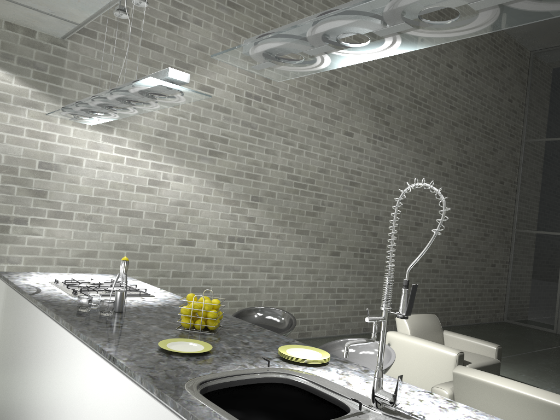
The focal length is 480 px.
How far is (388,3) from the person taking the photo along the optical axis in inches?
42.3

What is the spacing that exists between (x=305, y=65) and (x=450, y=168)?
7930 millimetres

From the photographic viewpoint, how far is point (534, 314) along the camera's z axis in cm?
1012

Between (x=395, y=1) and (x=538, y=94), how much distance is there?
11.1 meters

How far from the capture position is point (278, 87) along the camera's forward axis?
6161 millimetres

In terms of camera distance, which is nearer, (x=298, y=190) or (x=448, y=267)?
(x=298, y=190)

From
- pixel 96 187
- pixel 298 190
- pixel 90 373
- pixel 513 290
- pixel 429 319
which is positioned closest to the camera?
pixel 90 373

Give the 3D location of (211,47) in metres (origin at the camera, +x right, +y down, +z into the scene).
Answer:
(-0.77, -1.84, 5.50)

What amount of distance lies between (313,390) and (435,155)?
7.48 metres

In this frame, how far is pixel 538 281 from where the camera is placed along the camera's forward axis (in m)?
10.1

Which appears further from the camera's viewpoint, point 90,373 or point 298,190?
point 298,190

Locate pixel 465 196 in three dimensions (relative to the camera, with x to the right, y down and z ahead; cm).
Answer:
(355, -27, 928)

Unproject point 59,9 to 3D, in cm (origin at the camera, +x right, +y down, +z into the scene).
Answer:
(-173, -157, 380)

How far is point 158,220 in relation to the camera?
17.0 ft

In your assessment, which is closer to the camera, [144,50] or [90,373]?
[90,373]

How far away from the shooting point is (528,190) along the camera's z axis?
34.4 feet

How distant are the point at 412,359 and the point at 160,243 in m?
2.87

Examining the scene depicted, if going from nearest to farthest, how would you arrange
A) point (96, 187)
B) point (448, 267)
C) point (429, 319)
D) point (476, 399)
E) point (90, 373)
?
point (90, 373) → point (476, 399) → point (96, 187) → point (429, 319) → point (448, 267)

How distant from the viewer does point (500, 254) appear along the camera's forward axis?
1033cm

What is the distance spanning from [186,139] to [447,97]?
539cm

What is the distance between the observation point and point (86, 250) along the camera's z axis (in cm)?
471

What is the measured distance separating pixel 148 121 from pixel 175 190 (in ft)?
2.56

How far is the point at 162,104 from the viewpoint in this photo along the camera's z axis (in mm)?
2364
